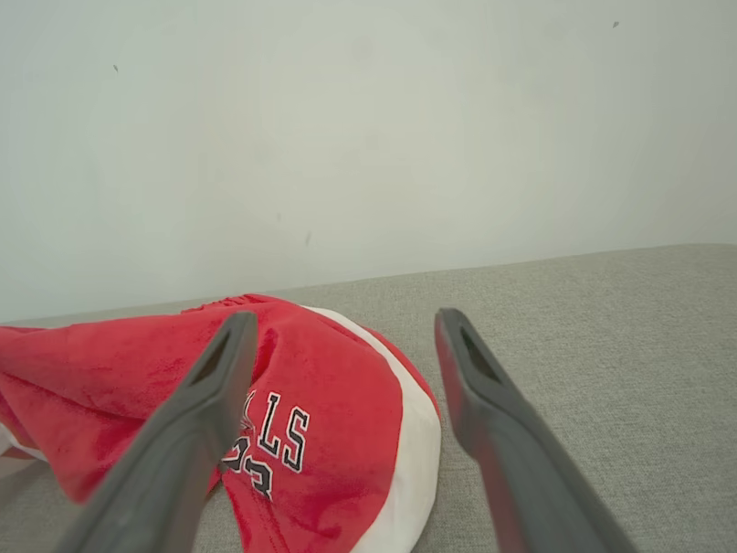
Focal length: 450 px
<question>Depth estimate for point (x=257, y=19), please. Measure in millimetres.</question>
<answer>488 mm.</answer>
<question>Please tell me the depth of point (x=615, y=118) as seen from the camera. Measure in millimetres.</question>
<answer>509 mm.</answer>
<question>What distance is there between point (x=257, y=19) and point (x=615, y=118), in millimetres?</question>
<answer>417 mm.</answer>
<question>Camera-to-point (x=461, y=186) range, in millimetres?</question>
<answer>553 mm.</answer>
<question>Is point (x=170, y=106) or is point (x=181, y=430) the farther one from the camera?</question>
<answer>Point (x=170, y=106).</answer>
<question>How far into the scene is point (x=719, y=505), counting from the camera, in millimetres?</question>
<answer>192 mm.</answer>
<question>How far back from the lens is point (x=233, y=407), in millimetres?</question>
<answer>88 mm.</answer>
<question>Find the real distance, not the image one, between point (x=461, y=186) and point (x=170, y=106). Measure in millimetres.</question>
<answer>365 mm.</answer>
